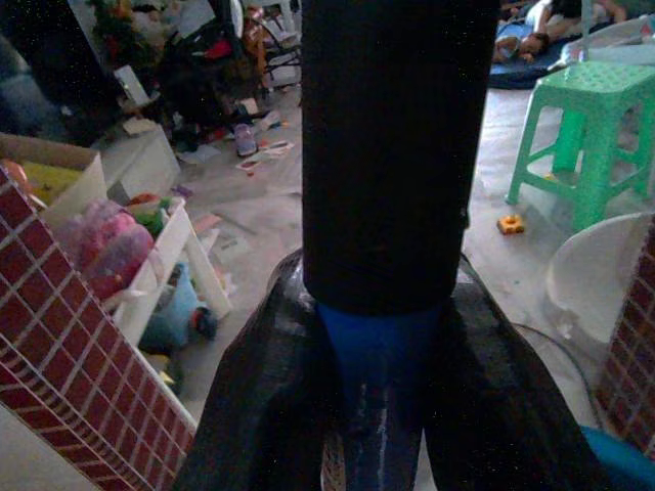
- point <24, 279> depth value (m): 0.37
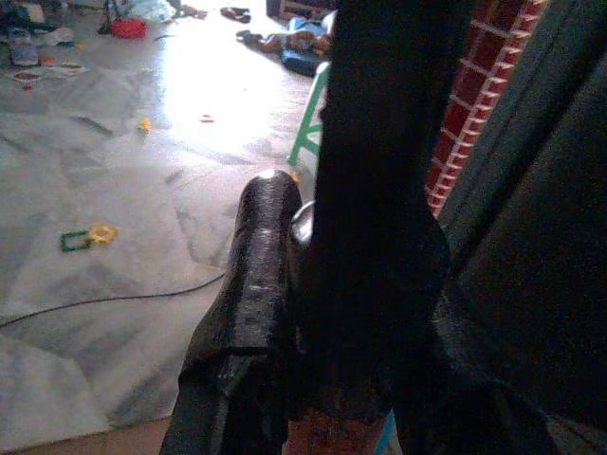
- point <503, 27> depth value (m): 0.36
